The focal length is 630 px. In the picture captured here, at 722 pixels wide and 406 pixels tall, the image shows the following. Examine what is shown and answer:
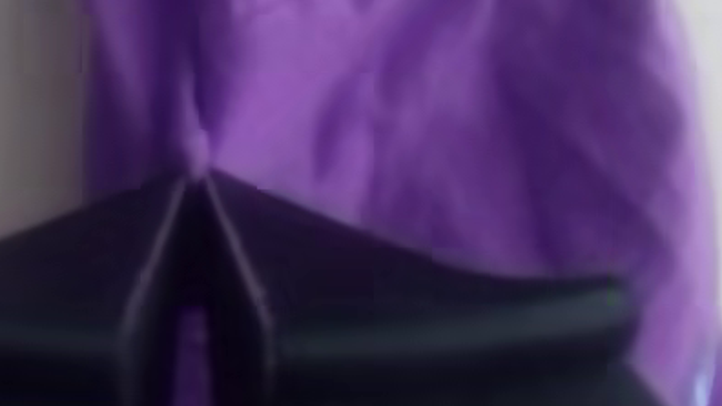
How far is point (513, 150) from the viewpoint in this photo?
0.175 meters

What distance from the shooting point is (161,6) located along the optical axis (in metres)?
0.141

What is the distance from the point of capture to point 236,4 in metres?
0.137

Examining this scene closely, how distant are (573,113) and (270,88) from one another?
86 mm

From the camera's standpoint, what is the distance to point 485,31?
6.78 inches

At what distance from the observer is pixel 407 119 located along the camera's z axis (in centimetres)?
16.9

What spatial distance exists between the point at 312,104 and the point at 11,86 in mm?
95

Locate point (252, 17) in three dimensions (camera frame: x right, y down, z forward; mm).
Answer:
(-25, -43, 139)

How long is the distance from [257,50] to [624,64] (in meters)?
0.104

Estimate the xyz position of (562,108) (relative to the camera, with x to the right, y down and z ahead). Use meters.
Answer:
(0.058, -0.023, 0.170)

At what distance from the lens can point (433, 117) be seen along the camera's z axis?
171 millimetres

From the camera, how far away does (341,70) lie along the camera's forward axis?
158mm

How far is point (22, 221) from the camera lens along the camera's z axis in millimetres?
167

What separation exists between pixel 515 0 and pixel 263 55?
77 millimetres

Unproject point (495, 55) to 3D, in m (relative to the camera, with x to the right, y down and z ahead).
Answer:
(0.039, -0.040, 0.174)

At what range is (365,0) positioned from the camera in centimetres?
15.7

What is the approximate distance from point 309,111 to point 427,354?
0.116 metres
